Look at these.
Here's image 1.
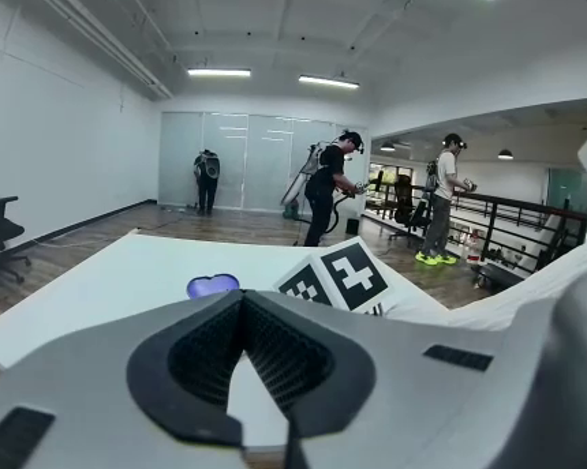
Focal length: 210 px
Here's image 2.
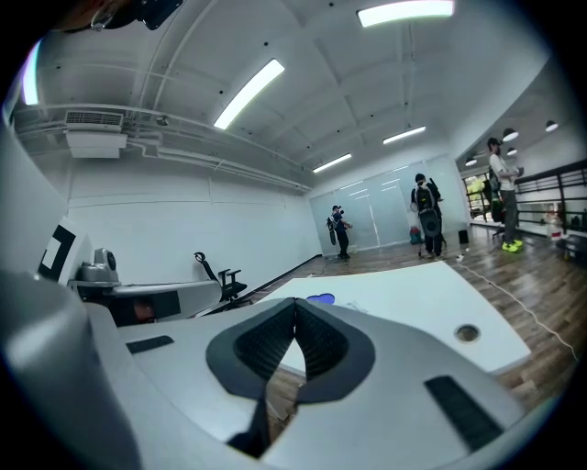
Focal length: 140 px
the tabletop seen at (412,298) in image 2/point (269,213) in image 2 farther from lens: point (269,213) in image 2
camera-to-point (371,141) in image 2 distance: 3.79 m
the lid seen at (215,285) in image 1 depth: 0.36 m
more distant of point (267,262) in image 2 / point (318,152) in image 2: point (318,152) in image 2
